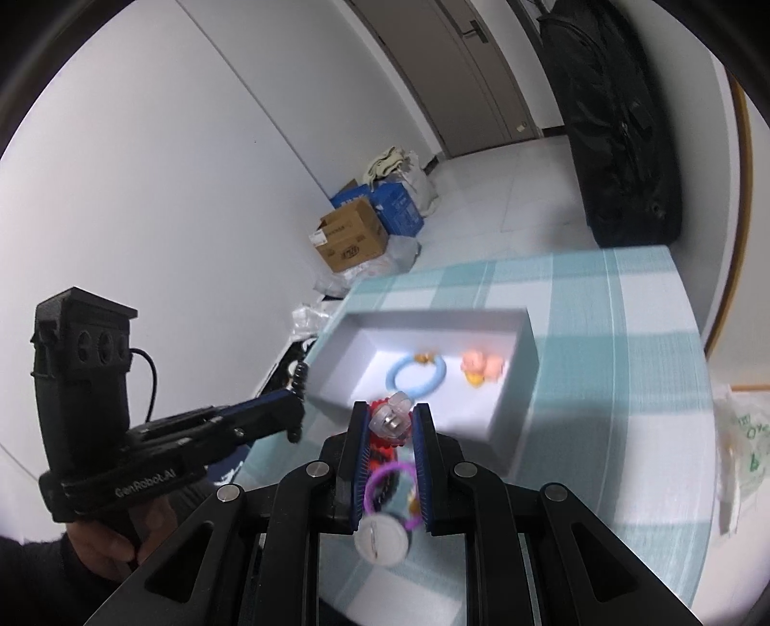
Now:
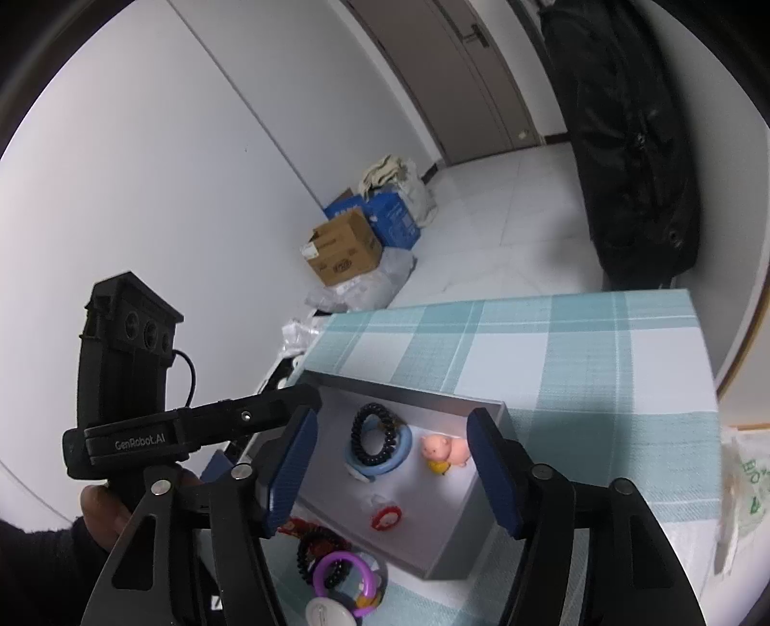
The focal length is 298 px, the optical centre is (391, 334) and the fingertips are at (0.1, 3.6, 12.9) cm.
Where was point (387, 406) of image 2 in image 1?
[424, 338]
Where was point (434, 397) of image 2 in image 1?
[468, 316]
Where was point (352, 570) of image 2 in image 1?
[402, 479]
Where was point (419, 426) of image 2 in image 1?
[452, 354]
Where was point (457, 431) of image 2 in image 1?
[490, 348]
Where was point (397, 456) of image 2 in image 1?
[434, 380]
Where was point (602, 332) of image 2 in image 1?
[596, 279]
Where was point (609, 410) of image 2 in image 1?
[607, 333]
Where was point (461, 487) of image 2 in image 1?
[495, 392]
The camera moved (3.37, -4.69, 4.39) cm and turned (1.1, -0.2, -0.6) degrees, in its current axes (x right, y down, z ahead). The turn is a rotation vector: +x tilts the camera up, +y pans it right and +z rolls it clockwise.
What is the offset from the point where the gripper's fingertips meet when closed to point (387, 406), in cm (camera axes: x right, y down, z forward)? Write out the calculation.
Match in image 1: (424, 338)
Lens distortion: small
With the camera's turn undone = (424, 338) rotated by (-1.1, 0.2, 0.6) degrees = (425, 344)
Disparity in y = 344 - 406 = -62 px
Pixels from centre = 344 - 334 = 10 px
Depth = (focal length * move down - pixels from centre * move ahead) / disparity = (298 * (-4.69) - 10 * 4.39) / (-62) = (-1397.62 - 43.9) / (-62) = -1441.52 / (-62) = 23.3 cm
Right of the camera ≈ -0.3 cm
Down from the camera ≈ 5.8 cm
From the fingertips = (right, down, depth) - fingertips = (-0.3, 5.8, 23.3) - (0.1, 3.6, 12.9) = (-0.4, 2.2, 10.4) cm
Between the fingers? no
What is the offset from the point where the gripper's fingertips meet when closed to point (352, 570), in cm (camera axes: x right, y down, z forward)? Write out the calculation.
Match in image 1: (402, 479)
Lens distortion: too large to triangulate
Estimated depth ≈ 16.2 cm
Right of the camera ≈ -2.8 cm
Down from the camera ≈ 16.9 cm
From the fingertips = (right, down, depth) - fingertips = (-2.8, 16.9, 16.2) - (0.1, 3.6, 12.9) = (-2.9, 13.3, 3.3) cm
Between the fingers? no
